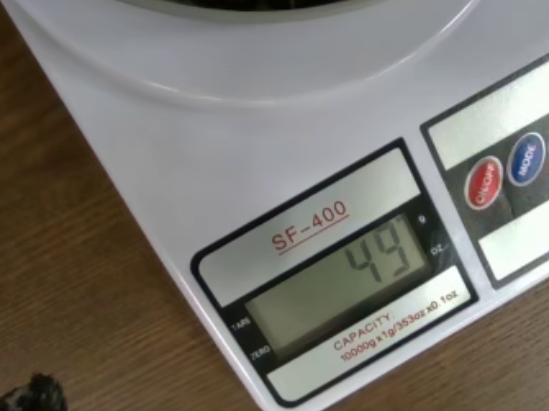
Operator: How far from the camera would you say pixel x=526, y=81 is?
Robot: Pixel x=526, y=81 sits about 14.5 cm away.
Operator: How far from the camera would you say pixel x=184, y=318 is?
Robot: Pixel x=184, y=318 sits about 17.1 cm away.
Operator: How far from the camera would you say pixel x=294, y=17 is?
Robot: Pixel x=294, y=17 sits about 11.7 cm away.
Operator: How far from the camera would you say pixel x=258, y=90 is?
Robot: Pixel x=258, y=90 sits about 13.0 cm away.
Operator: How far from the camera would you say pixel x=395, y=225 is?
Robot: Pixel x=395, y=225 sits about 15.0 cm away.
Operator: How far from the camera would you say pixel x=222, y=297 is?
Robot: Pixel x=222, y=297 sits about 14.9 cm away.
